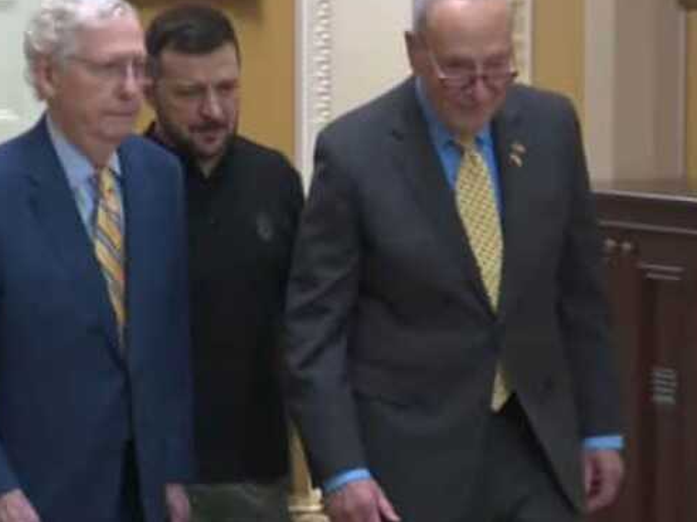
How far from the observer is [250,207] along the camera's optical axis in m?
4.65

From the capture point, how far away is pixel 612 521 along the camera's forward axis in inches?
269

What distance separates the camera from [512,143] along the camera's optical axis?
4441 millimetres

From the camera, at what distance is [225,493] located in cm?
468

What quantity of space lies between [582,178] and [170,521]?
2.99ft

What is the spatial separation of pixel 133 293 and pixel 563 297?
762 millimetres

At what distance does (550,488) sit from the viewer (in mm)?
4395

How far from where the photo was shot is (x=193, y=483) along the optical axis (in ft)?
14.9

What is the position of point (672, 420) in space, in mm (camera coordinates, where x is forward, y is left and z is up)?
(6627, -801, -396)

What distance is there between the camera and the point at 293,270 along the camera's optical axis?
4.37m

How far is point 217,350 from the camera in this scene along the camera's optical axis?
465 cm

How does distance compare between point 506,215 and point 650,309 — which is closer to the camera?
point 506,215

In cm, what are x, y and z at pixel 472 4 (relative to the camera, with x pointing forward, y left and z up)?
(423, -20, 41)

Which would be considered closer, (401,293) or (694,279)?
(401,293)

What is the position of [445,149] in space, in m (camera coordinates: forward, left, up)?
(4.42, -0.16, 0.19)

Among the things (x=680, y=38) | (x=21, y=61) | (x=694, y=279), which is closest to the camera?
(x=694, y=279)

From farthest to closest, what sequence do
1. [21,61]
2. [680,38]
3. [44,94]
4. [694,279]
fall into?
1. [21,61]
2. [680,38]
3. [694,279]
4. [44,94]

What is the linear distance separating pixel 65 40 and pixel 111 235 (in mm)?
332

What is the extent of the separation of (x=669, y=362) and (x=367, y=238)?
243cm

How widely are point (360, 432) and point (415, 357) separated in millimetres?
161

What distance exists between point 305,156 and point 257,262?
5.18 meters

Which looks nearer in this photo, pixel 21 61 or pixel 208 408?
pixel 208 408

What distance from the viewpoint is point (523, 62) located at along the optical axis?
829 cm
